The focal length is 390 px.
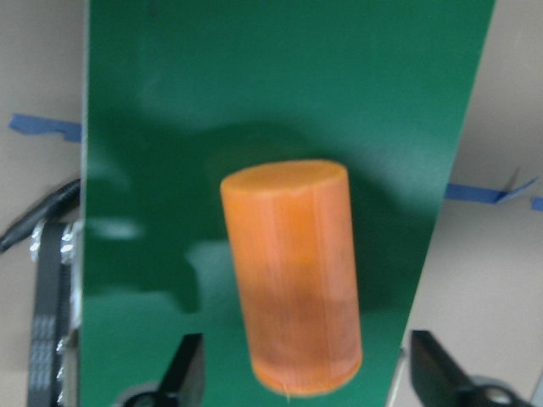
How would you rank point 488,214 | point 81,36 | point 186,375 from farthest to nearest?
point 488,214 → point 81,36 → point 186,375

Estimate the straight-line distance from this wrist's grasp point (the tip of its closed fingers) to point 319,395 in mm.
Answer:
50

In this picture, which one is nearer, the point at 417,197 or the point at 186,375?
the point at 186,375

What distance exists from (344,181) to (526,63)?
19.3 centimetres

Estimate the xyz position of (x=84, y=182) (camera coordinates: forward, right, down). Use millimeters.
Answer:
(143, -69, -8)

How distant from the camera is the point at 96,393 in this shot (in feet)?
0.555

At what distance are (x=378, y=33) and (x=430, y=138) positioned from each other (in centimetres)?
4.8

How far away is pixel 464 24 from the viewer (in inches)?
6.03

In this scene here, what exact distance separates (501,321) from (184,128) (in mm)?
294

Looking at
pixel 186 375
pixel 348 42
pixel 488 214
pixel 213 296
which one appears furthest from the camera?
pixel 488 214

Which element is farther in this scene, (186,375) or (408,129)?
(408,129)

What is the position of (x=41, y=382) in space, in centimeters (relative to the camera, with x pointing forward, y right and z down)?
(17.7, -10.5, 8.1)

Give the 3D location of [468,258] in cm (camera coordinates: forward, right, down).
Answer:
(28.4, 14.1, 3.8)

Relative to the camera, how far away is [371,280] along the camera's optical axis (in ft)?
0.589

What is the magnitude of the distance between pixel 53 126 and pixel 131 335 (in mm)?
116

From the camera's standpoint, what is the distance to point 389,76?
15.4 cm

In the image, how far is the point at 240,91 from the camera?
144 mm

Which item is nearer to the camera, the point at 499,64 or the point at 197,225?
the point at 197,225

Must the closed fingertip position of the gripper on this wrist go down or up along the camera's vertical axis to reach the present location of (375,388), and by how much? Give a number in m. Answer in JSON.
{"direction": "down", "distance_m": 0.036}

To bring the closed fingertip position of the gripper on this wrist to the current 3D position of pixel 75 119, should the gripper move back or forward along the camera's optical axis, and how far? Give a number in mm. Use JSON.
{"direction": "forward", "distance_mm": 44}

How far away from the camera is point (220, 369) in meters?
0.178

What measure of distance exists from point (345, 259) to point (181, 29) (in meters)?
0.097

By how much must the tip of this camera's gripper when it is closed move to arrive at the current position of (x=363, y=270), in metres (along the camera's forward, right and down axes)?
(0.017, 0.028, -0.028)

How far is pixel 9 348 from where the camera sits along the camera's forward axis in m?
0.234

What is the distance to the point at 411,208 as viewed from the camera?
0.567ft

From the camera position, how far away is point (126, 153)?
0.469 feet

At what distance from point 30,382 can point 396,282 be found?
173 millimetres
